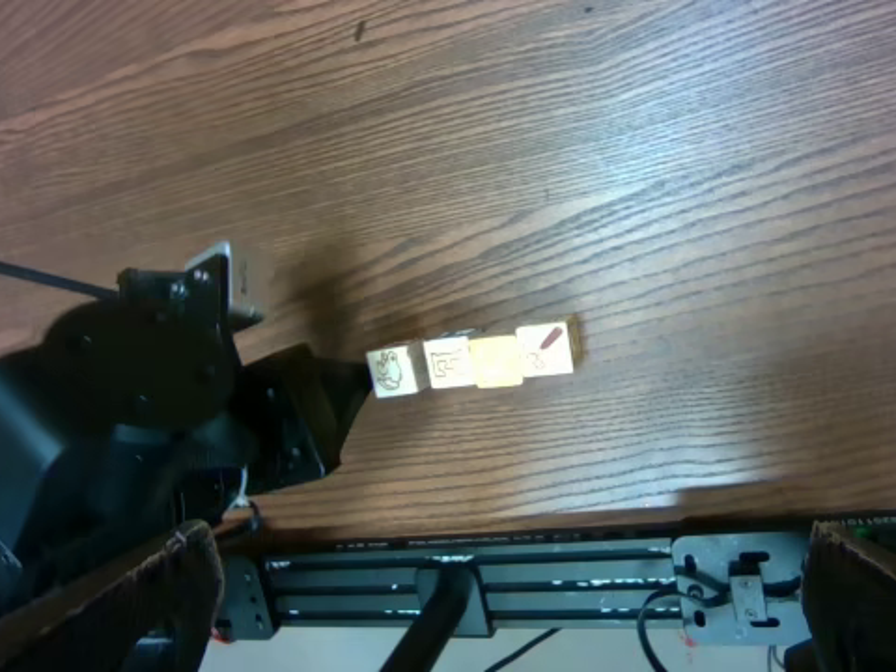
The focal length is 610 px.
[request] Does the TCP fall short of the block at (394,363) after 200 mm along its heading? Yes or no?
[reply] yes
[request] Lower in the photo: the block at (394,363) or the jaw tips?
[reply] the jaw tips
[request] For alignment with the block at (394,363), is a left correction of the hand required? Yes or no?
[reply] yes
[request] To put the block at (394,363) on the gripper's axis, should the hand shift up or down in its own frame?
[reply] down
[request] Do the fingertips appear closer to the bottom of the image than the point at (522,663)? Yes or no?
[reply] no
